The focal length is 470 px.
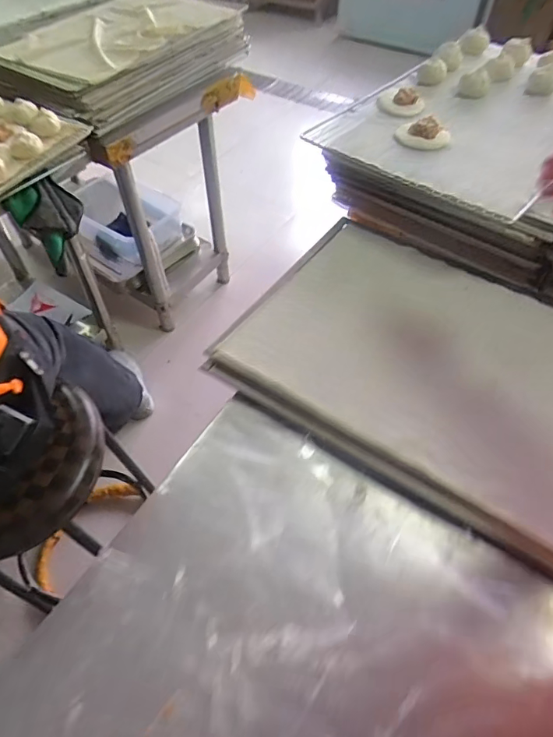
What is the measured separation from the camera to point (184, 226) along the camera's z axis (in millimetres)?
1777

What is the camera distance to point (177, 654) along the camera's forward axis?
0.47m

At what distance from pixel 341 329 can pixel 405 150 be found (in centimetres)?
37.2

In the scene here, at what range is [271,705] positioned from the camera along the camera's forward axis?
1.437 feet

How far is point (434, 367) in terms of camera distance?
2.157 feet

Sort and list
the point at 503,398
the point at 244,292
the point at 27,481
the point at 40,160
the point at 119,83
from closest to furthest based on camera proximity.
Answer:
1. the point at 503,398
2. the point at 27,481
3. the point at 40,160
4. the point at 119,83
5. the point at 244,292

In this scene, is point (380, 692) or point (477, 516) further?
point (477, 516)

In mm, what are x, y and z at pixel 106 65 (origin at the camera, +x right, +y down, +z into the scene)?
(-391, -696, 1087)

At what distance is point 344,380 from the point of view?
64.5 centimetres

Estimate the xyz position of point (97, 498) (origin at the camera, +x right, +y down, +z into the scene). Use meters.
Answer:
(-0.504, 0.368, 1.336)

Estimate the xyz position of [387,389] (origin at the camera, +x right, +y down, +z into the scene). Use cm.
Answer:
(14.8, 2.9, 63.3)

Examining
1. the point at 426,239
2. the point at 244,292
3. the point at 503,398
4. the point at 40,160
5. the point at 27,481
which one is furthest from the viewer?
the point at 244,292

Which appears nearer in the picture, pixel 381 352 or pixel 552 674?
pixel 552 674

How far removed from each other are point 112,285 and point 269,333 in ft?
3.68

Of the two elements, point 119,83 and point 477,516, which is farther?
point 119,83

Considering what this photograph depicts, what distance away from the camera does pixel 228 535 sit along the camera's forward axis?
0.53 metres

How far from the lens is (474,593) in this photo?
507 mm

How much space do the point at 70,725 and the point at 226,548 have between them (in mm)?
203

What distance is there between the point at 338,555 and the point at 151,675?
0.22 m

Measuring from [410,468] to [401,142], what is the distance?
1.980ft

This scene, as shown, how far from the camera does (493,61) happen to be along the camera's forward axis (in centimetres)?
103.7

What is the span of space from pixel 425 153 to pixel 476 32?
59.3 cm

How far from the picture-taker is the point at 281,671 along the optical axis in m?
0.45
